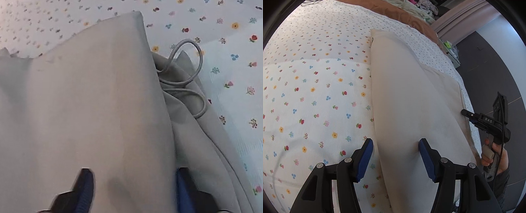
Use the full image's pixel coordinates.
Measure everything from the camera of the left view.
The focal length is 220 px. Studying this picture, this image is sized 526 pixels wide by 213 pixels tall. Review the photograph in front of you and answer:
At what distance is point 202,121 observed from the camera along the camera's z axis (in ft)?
0.500

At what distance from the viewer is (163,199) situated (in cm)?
10.6

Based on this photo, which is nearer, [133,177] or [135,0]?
[133,177]

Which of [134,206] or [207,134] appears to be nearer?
[134,206]

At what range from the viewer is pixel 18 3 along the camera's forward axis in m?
0.427

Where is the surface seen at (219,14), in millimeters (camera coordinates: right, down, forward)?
(89, -96, 202)

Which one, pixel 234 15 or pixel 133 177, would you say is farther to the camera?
pixel 234 15

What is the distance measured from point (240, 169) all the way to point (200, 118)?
0.046 m

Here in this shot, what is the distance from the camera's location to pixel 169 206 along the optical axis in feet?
0.339

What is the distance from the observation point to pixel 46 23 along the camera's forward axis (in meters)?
0.317

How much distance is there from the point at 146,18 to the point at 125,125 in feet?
0.481

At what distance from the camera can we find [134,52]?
0.523ft

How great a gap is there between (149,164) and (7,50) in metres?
0.335

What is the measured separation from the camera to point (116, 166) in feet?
0.438

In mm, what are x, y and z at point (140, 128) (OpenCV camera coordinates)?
(5, 13, 132)

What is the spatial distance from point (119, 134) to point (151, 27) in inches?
5.31

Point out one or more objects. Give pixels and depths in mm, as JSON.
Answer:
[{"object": "loose drawstring", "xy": [188, 72], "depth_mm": 181}]

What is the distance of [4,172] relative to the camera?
0.636 feet
